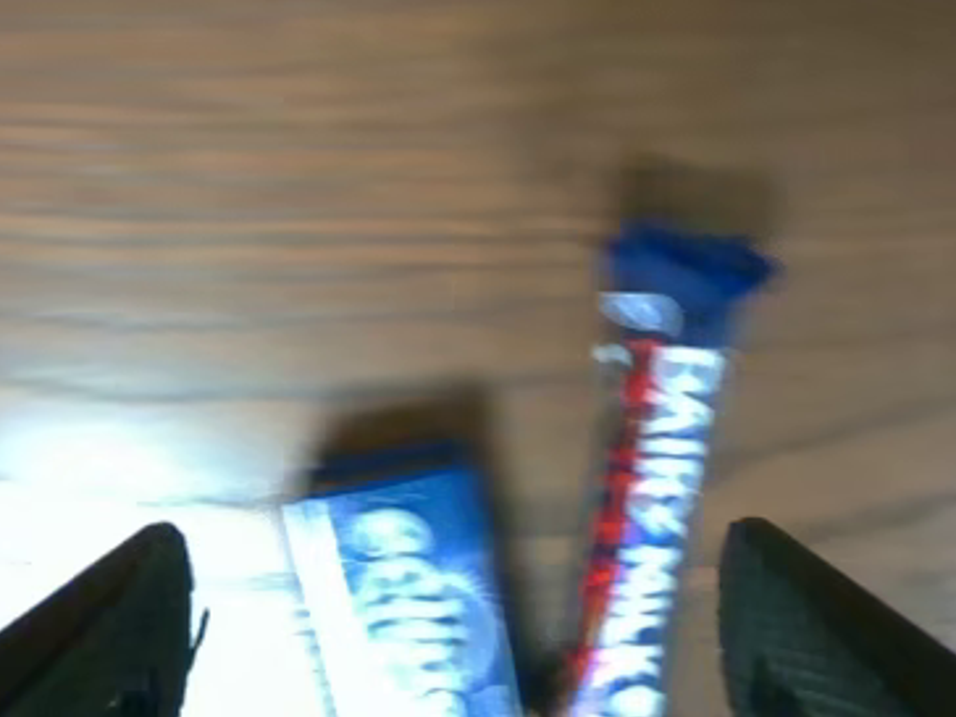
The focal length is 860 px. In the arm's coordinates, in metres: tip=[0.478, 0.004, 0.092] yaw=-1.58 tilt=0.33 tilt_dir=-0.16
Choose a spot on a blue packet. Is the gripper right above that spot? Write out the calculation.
Blue packet: at (390, 534)
Where the gripper would land: (422, 386)
Gap right in the picture ≈ -0.008 m
Gap up in the picture ≈ -0.026 m
Picture right, in the arm's axes = (cos(yaw), sin(yaw)) = (cos(-1.58), sin(-1.58)) = (-0.009, -1.000)
Picture up, in the arm's axes = (-sin(yaw), cos(yaw)) = (1.000, -0.009)
Move = gap right × picture right + gap up × picture up = -0.008 × (-0.009, -1.000) + (-0.026) × (1.000, -0.009) = (-0.026, 0.008) m
New position = tip + move = (0.478, 0.004) + (-0.026, 0.008) = (0.452, 0.012) m
Length of the move = √((-0.026)² + 0.008²) = 0.027 m
Lined up (within 0.02 m)? 0.027 ≥ 0.02, so no
